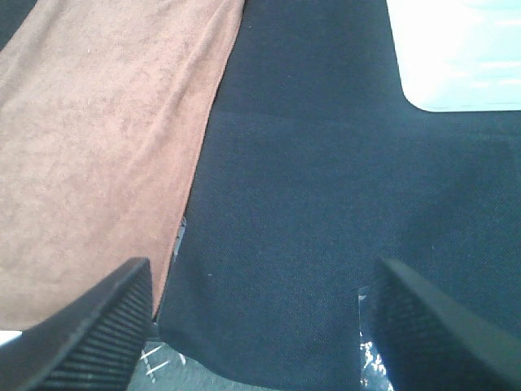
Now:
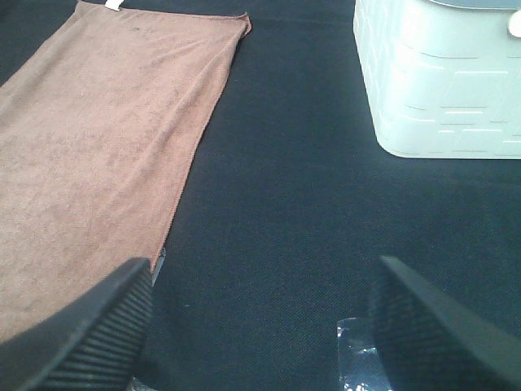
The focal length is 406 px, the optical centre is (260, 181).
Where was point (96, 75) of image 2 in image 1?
[101, 28]
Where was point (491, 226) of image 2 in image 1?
out of view
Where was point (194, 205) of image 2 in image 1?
[212, 172]
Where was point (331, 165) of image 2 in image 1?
[353, 123]
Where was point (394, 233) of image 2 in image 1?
[418, 196]
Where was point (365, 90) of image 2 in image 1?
[392, 33]
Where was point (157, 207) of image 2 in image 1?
[174, 174]
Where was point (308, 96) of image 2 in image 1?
[329, 43]
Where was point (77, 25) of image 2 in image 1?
out of view
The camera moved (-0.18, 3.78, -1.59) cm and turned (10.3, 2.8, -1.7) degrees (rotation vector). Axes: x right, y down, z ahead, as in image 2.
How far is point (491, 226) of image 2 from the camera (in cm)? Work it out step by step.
In image 1: out of view, so can't triangulate
Depth ~ 41.2 cm
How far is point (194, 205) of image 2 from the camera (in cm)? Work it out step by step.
In image 1: (212, 172)
Lens distortion: small
With the camera's turn undone = (212, 172) rotated by (-10.3, -2.8, 1.7) degrees = (190, 244)
Disparity in y = 244 - 205 = 39 px
Pixels from centre = 244 - 181 = 63 px
Depth = (focal length * move down - pixels from centre * move ahead) / disparity = (406 * 3.78 - 63 * (-1.59)) / 39 = (1534.68 - (-100.17)) / 39 = 1634.85 / 39 = 41.9 cm
